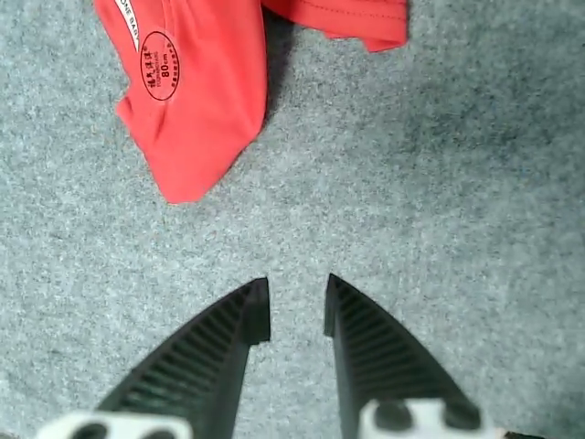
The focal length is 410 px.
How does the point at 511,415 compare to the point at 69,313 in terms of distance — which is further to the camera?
the point at 69,313

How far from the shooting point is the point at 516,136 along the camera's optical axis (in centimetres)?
19.8

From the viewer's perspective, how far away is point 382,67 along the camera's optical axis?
0.673ft

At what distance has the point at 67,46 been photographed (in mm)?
240

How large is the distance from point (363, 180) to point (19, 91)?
215 mm

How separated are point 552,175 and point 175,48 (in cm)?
19.4

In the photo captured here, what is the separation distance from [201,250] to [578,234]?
196 millimetres

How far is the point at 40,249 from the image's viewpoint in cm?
26.8

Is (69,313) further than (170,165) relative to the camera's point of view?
Yes

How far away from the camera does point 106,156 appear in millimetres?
247

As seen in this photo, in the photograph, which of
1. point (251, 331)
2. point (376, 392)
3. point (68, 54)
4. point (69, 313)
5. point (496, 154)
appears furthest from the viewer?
point (69, 313)

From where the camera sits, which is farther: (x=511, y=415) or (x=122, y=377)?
(x=122, y=377)

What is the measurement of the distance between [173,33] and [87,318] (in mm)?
184

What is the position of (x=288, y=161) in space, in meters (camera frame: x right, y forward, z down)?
(-0.001, 0.224, -0.032)

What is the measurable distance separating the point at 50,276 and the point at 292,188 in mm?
172

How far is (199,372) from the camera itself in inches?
3.59

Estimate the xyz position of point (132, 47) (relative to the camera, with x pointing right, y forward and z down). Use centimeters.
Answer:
(-8.2, 21.5, -9.0)

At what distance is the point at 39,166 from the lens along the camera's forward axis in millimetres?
258

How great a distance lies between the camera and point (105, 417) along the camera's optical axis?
7.6 cm

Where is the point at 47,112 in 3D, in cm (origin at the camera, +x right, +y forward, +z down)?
(-14.7, 25.0, -6.5)

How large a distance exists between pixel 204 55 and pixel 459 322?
0.622ft

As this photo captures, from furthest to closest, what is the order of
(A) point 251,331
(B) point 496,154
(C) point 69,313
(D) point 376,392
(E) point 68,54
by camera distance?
1. (C) point 69,313
2. (E) point 68,54
3. (B) point 496,154
4. (A) point 251,331
5. (D) point 376,392

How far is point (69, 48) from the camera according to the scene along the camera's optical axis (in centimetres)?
24.0
